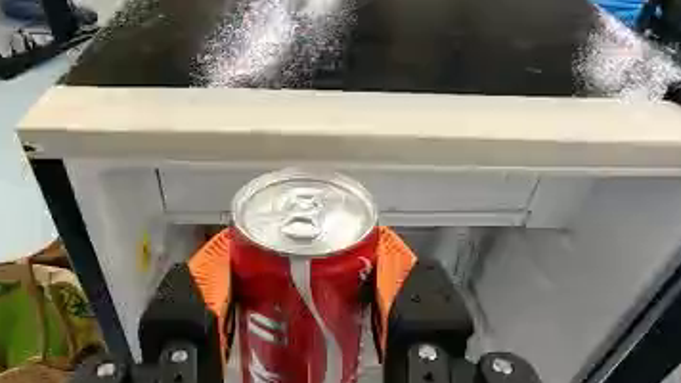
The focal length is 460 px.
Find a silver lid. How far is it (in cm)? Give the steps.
Location: (301, 215)
Endpoints: (232, 212), (375, 212)
Size in the image = 375 − 232 = 143 px
True size ≈ 5.1 cm
Distance = focal length × true size / size in the image = 460 × 5.1 / 143 = 16.4 cm
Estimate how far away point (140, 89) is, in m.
0.29
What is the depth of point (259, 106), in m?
0.28
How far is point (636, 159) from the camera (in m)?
0.27
